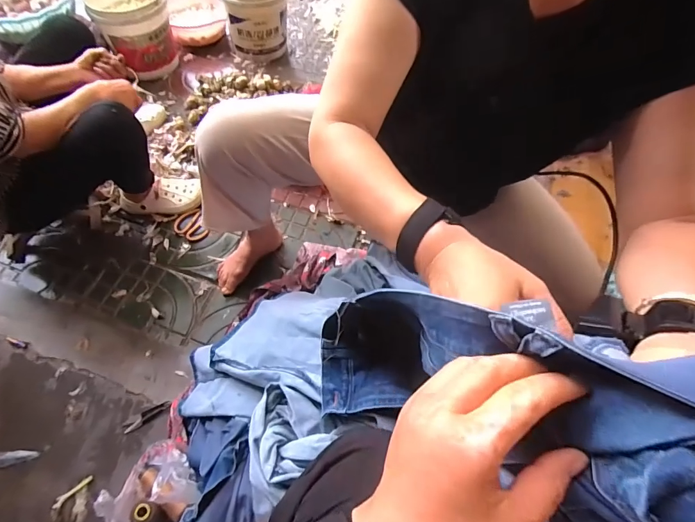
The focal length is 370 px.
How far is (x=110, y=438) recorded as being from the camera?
2.453 ft

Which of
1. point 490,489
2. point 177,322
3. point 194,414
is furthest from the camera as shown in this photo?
point 177,322

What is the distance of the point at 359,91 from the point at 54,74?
34.96 inches

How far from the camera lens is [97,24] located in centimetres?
120.0

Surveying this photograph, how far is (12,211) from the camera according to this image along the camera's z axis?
2.757 feet

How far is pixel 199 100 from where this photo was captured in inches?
50.51

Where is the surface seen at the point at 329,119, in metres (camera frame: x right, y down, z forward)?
(-0.023, -0.166, 0.431)

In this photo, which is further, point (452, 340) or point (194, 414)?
point (194, 414)

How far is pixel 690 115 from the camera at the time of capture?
0.41m

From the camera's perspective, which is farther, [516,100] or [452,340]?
[516,100]

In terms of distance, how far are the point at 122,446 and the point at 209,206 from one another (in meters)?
0.53

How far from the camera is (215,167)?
0.67m

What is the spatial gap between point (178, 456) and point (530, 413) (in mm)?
680

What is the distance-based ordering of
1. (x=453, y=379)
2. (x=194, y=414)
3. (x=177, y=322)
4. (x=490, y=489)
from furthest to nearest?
(x=177, y=322), (x=194, y=414), (x=453, y=379), (x=490, y=489)

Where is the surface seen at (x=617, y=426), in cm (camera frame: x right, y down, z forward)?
(13.9, 8.6, 21.2)

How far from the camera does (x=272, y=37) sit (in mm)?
1433

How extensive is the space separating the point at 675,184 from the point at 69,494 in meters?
1.06

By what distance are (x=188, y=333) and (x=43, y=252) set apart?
1.706ft

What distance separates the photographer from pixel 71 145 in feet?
2.59

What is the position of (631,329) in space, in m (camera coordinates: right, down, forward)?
(0.239, 0.057, 0.344)

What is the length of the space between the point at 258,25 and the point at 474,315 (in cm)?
151.6

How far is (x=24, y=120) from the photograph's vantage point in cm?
65.5

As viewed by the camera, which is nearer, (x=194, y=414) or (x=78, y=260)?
(x=194, y=414)
